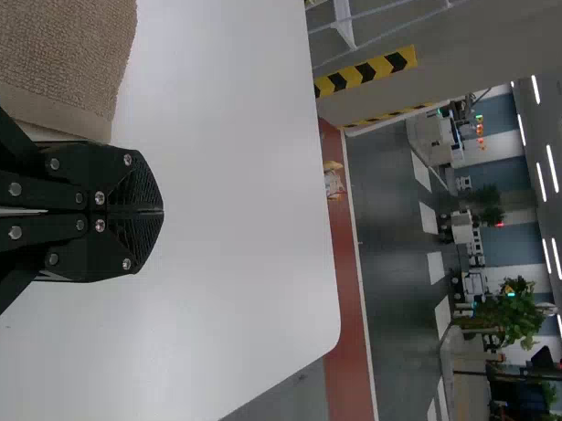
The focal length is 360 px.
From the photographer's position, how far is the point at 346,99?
2.527 meters

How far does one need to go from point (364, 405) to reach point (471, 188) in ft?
36.873

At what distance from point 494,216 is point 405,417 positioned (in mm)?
10411

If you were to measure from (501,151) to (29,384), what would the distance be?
1364.0 cm

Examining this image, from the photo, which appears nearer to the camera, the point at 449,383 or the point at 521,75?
the point at 521,75

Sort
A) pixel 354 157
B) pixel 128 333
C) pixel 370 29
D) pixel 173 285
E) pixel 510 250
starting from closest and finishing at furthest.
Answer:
pixel 128 333 → pixel 173 285 → pixel 370 29 → pixel 354 157 → pixel 510 250

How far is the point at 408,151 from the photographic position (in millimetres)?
6244

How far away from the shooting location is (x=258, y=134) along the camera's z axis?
0.406 meters

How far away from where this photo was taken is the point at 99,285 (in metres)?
0.220

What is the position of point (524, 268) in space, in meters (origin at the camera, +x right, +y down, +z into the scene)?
(8.489, 2.019, 12.429)

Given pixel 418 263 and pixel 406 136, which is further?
pixel 406 136

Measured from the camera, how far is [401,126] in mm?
6113

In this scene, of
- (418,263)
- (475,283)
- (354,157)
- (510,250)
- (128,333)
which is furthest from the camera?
(510,250)

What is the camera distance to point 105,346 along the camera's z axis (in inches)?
8.53

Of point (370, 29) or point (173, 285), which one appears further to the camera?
point (370, 29)

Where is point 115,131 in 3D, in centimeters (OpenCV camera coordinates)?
(-11.5, -5.5, 24.9)

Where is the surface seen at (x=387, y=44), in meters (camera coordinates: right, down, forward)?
(0.639, -0.999, 2.138)

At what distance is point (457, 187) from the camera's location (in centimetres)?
1237.2

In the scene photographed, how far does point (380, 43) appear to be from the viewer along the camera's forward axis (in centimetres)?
215.3

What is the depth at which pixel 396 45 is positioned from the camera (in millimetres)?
2117

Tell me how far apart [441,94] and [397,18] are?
0.723 metres

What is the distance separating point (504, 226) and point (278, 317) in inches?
568.60

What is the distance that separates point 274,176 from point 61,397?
29.2 centimetres
